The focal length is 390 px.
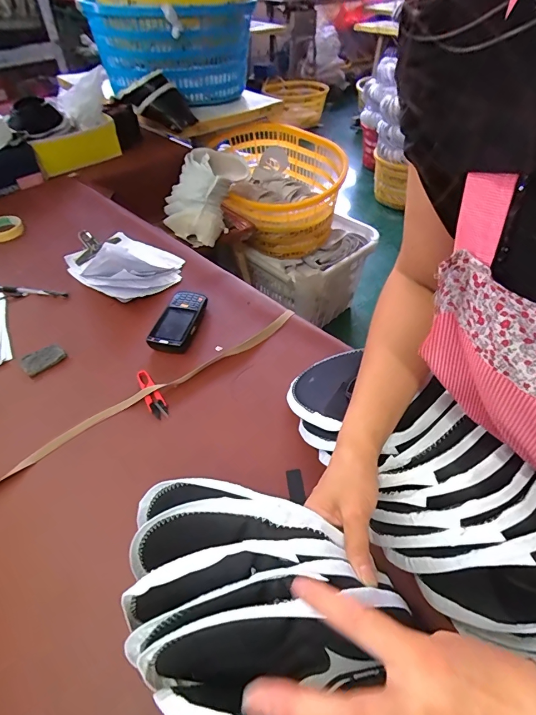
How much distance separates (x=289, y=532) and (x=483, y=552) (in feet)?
0.577

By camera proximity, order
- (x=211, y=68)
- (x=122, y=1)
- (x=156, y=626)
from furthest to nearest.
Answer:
(x=211, y=68), (x=122, y=1), (x=156, y=626)

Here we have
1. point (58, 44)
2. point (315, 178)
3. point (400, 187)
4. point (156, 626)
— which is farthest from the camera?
point (400, 187)

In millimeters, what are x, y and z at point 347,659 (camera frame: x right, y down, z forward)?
(58, 223, 288)

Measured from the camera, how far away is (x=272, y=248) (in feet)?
4.738

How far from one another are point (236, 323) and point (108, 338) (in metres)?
0.235

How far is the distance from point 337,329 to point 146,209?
2.880 feet

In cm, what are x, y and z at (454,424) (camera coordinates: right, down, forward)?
(20.7, 7.4, 43.3)

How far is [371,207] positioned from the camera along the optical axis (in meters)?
2.222

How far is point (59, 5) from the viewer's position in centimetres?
178.4

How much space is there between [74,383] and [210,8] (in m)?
1.217

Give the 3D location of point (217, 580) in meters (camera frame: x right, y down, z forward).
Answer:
(-0.041, 0.182, 0.319)

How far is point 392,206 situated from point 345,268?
1011 mm

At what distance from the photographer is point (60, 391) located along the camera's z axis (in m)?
0.665

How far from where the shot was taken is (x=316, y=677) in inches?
11.44

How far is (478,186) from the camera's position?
0.223 meters

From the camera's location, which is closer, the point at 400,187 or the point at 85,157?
the point at 85,157

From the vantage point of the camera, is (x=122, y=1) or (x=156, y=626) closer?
(x=156, y=626)

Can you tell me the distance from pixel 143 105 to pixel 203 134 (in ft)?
0.756

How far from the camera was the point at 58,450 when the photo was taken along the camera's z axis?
0.562 m

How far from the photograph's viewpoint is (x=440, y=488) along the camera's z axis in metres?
0.390

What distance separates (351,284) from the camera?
5.236 feet

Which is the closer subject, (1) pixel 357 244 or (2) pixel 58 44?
(1) pixel 357 244
